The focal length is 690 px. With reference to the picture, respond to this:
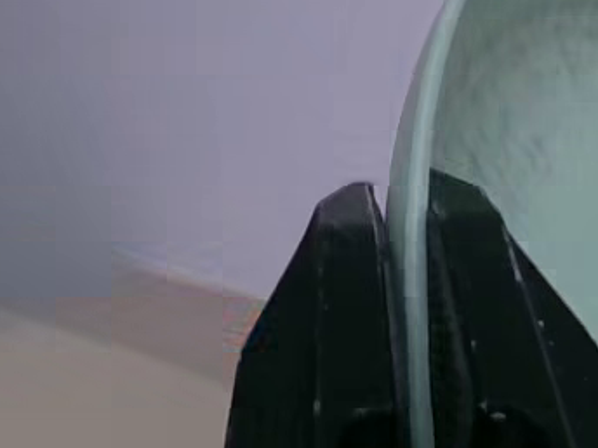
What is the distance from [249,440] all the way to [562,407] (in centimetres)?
2.7

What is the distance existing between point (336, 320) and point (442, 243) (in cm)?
1.5

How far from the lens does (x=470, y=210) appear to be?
75 millimetres

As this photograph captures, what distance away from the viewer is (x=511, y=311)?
0.217 ft

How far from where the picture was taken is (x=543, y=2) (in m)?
0.131

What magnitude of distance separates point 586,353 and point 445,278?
0.015m

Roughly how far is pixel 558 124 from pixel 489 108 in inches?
0.84

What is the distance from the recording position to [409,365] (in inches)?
2.78

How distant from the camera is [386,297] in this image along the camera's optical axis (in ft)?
0.222

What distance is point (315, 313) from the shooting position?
0.066 meters

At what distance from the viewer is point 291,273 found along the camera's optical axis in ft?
0.236

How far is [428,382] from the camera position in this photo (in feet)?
0.227

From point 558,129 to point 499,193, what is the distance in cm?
2.5

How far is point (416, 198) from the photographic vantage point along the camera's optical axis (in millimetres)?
77

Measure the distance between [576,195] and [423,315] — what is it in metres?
0.074

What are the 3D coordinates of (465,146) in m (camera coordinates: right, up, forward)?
(0.028, 0.013, 0.113)

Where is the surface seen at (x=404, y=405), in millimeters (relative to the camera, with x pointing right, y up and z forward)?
(11, -18, 70)

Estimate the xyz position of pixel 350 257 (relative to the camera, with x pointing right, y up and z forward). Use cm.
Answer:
(0.5, -0.3, 7.0)
